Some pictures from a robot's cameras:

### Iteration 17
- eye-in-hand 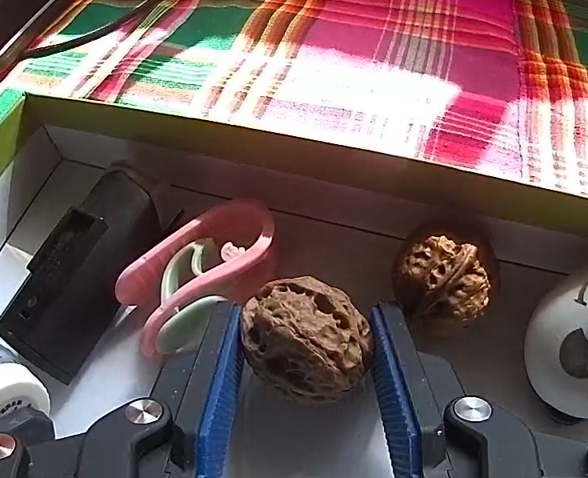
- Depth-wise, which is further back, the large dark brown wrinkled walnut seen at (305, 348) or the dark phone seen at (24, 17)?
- the dark phone
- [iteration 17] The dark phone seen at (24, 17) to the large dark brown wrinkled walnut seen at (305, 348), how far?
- 24.6 cm
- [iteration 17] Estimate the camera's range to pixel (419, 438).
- 7.5 cm

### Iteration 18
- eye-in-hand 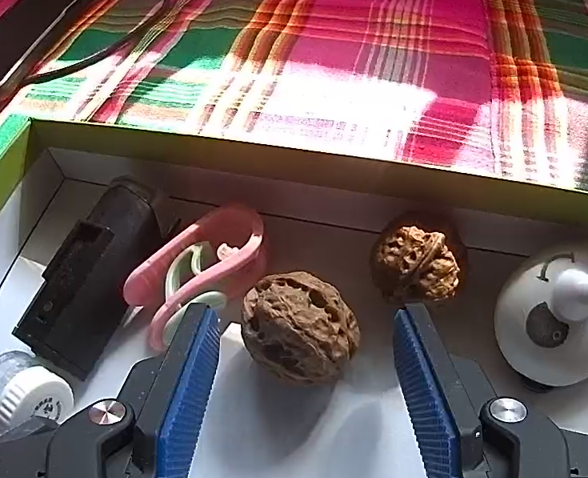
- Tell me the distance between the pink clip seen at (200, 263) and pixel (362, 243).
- 5.2 cm
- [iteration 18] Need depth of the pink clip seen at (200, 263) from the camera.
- 14.9 cm
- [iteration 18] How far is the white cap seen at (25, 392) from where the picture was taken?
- 11.5 cm

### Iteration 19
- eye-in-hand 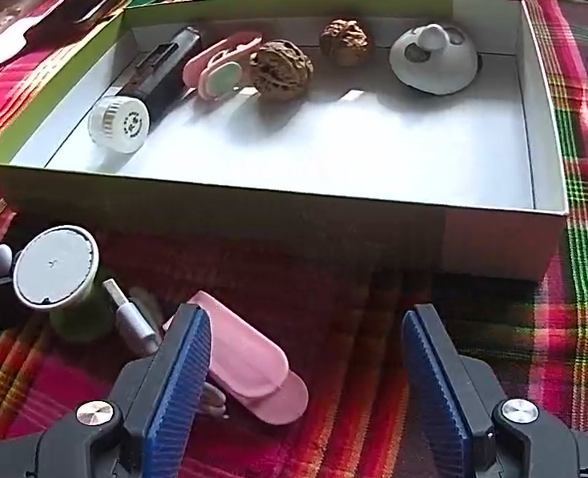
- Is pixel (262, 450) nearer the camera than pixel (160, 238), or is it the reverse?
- pixel (262, 450)
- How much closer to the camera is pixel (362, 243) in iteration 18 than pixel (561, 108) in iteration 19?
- 5.1 cm
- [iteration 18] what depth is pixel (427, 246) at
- 13.0 cm
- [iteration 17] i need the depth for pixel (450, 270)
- 11.4 cm
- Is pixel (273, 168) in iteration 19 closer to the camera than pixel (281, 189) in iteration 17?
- no
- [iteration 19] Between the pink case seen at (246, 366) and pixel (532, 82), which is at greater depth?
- pixel (532, 82)
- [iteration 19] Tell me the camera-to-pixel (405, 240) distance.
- 15.5 cm
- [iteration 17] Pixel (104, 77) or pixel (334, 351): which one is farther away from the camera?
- pixel (104, 77)
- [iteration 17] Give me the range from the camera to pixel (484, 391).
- 12.0 cm
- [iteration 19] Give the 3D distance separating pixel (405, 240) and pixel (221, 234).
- 6.8 cm
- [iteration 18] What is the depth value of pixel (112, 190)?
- 15.6 cm
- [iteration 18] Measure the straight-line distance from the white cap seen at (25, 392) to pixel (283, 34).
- 20.2 cm
